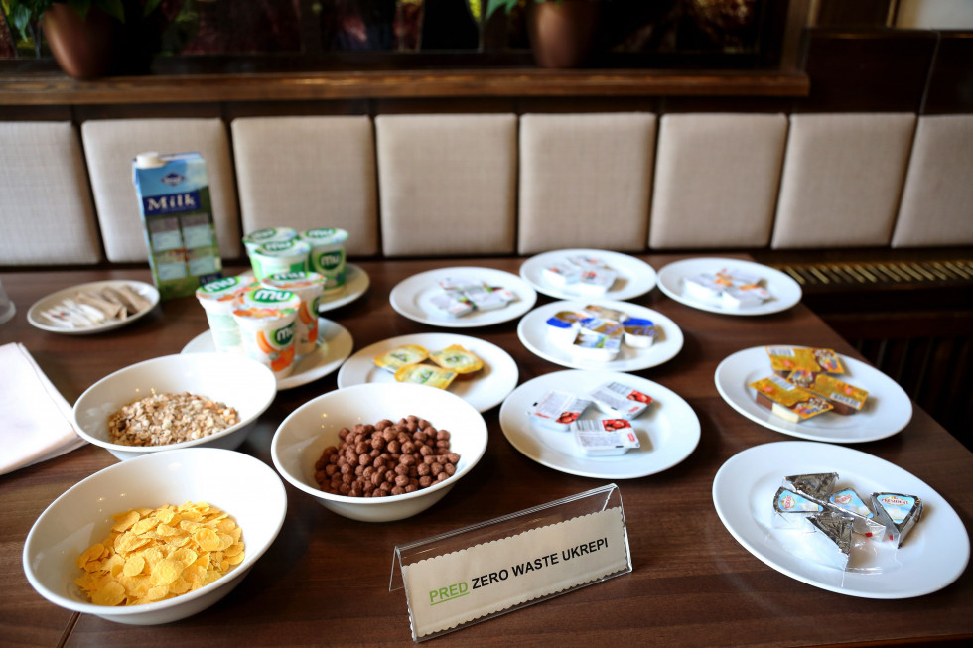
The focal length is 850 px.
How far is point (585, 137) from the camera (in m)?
1.507
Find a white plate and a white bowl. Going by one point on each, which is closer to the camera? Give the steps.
White plate: at (826, 424), depth ≈ 88.2 cm
White bowl: at (154, 491), depth ≈ 74.5 cm
Depths: 74.5 < 88.2
Closer to the camera: white bowl
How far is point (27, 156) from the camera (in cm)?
142.9
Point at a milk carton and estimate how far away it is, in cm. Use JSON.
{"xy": [177, 221], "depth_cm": 111.4}
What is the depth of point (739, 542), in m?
0.726
